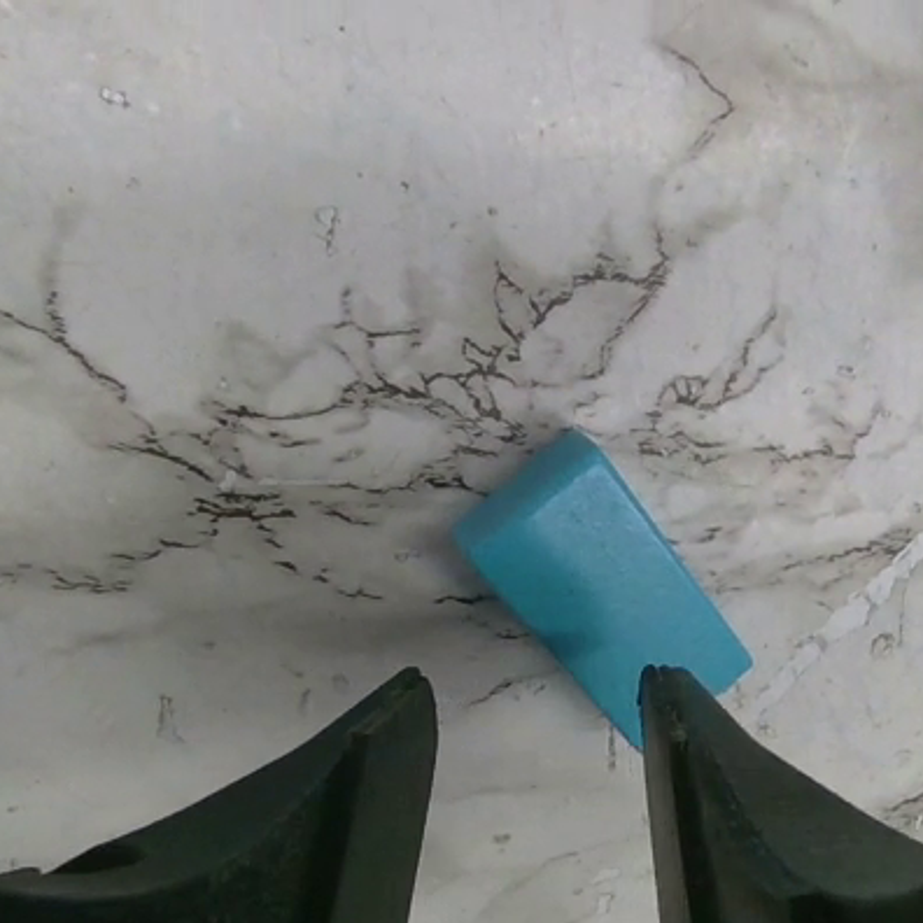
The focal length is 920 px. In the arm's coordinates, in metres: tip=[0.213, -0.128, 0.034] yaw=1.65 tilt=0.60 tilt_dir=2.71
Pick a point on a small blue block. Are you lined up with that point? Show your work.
Small blue block: pixel (565, 541)
Spot straight below the gripper: (498, 624)
Error right in the picture: about 0.008 m
Error up in the picture: about 0.020 m
Picture right, in the arm's axes = (cos(yaw), sin(yaw)) = (cos(1.65), sin(1.65)) = (-0.079, 0.997)
Picture up, in the arm's axes = (-sin(yaw), cos(yaw)) = (-0.997, -0.079)
Move = error right * picture right + error up * picture up = 0.008 * (-0.079, 0.997) + 0.020 * (-0.997, -0.079) = (-0.021, 0.006) m
Target = tip + move = (0.213, -0.128) + (-0.021, 0.006) = (0.192, -0.122) m
Distance to move = sqrt((-0.021)^2 + 0.006^2) = 0.022 m
Lined up (within 0.02 m)? 0.022 >= 0.02, so no
